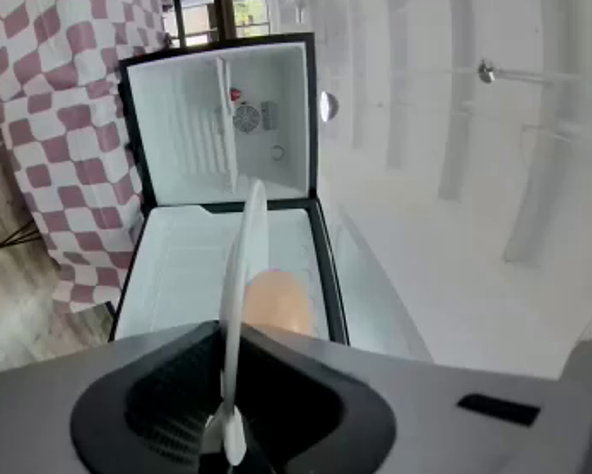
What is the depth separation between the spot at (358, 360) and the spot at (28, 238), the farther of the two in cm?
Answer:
Something like 57.1 cm.
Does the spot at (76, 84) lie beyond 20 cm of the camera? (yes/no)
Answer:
yes
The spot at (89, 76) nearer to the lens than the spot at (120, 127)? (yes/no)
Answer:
yes
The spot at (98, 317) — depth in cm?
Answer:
Depth: 131.5 cm.
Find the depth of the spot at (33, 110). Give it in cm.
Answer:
It's about 33.9 cm away.
